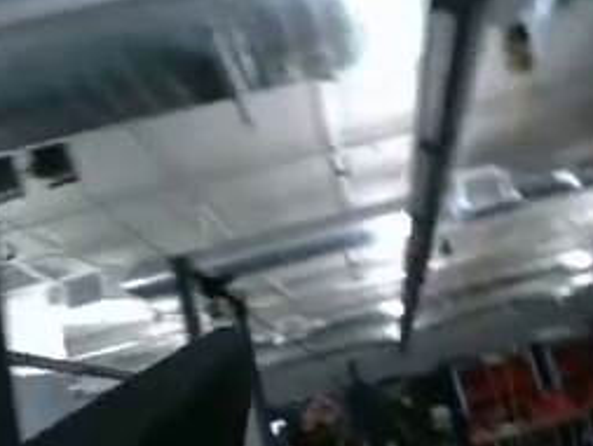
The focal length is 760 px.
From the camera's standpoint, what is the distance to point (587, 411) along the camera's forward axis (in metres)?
4.585

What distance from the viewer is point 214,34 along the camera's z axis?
1.813m

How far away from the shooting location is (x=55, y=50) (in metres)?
1.812

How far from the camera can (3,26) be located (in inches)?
67.85

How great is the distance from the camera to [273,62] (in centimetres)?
193.9

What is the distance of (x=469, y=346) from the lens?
4767 mm

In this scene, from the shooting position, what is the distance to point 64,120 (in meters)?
2.019

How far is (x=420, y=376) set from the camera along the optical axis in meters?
4.665

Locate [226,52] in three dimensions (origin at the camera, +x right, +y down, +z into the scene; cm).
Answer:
(-16.3, -41.4, 187.3)

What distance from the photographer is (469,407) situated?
461.5 centimetres

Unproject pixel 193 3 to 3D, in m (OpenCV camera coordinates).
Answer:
(-0.222, -0.489, 1.725)

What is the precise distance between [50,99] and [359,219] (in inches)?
58.78

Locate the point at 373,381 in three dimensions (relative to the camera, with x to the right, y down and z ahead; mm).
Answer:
(488, 973, 4617)
